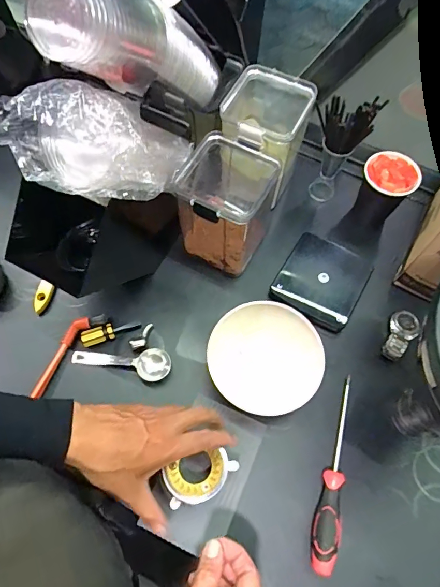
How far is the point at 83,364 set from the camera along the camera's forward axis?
21.61 inches

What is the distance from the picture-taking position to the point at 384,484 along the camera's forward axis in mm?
494

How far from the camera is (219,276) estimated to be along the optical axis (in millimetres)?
608

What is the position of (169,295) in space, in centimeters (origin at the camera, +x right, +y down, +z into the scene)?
(-7.5, 0.3, 59.7)

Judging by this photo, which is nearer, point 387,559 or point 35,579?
point 35,579

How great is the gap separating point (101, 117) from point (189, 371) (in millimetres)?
339

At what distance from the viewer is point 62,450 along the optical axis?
15.01 inches

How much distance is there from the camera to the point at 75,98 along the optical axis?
354 mm

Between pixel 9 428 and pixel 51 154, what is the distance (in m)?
0.27

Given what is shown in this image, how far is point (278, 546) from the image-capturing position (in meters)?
0.47

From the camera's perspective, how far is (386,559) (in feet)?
1.54

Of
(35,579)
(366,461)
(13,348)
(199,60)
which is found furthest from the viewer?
(13,348)

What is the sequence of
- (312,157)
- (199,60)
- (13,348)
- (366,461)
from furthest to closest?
(312,157) → (13,348) → (366,461) → (199,60)

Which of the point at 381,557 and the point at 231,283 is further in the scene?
the point at 231,283

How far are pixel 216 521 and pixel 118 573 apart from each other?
0.13 m

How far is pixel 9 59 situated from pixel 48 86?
0.40 m

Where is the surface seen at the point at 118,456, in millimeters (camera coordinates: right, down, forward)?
(-100, 161, 394)

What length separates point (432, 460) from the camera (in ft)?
1.62

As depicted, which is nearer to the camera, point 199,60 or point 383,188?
point 199,60

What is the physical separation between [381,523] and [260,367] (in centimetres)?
23.5

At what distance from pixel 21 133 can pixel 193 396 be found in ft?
1.21

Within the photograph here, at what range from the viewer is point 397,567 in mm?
466

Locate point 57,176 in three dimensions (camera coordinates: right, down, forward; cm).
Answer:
(-16.8, -12.1, 41.1)
